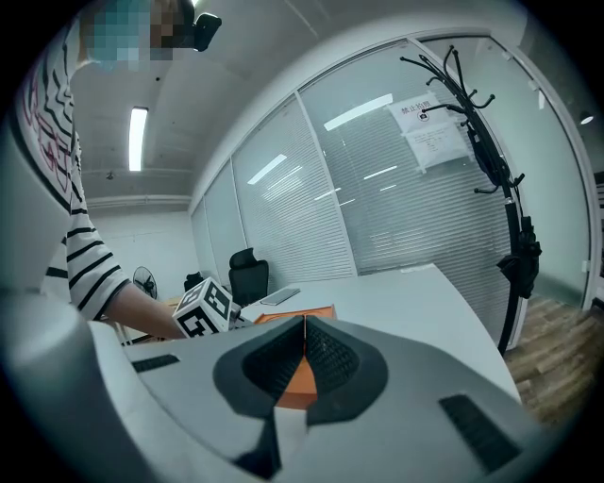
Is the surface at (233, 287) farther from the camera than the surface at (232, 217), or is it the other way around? the surface at (232, 217)
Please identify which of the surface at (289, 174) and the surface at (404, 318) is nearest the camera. the surface at (404, 318)
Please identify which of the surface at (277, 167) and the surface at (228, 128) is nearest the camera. the surface at (277, 167)
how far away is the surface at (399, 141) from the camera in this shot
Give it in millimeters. 636 mm
